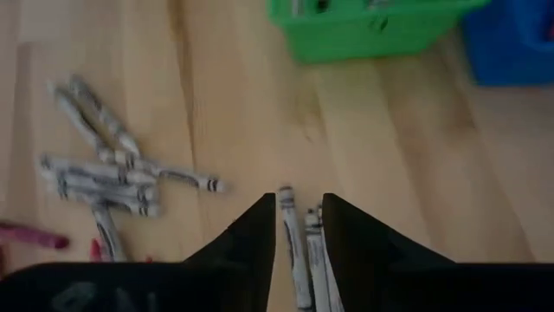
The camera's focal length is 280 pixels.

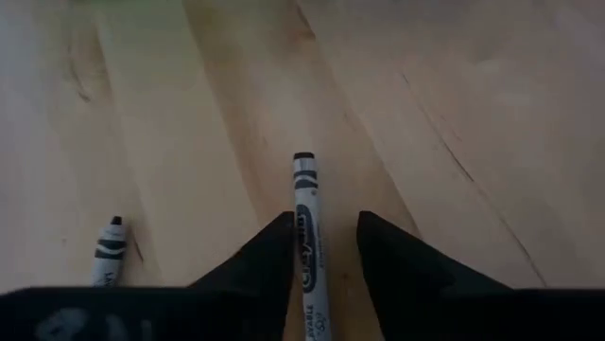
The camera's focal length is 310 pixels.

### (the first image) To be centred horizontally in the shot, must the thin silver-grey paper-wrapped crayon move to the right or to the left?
Right

